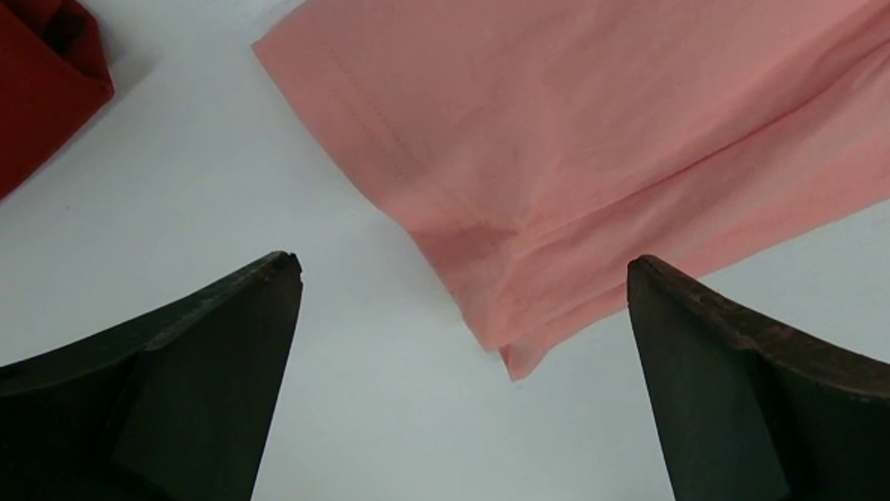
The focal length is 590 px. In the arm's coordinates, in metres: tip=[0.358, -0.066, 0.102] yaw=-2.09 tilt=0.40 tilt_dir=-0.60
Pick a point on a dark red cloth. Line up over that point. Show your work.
Dark red cloth: pixel (38, 64)
Spot straight below the gripper: (463, 140)
Gap right in the image ≈ -0.129 m
Gap up in the image ≈ 0.037 m
Image right, in the arm's axes = (cos(yaw), sin(yaw)) = (cos(-2.09), sin(-2.09)) = (-0.496, -0.868)
Image up, in the arm's axes = (-sin(yaw), cos(yaw)) = (0.868, -0.496)
Move = gap right · image right + gap up · image up = -0.129 · (-0.496, -0.868) + 0.037 · (0.868, -0.496) = (0.096, 0.094) m
New position = tip + move = (0.358, -0.066) + (0.096, 0.094) = (0.454, 0.028) m
Distance to move = √(0.096² + 0.094²) = 0.134 m
Lined up already (within 0.02 m)? 0.134 ≥ 0.02, so no
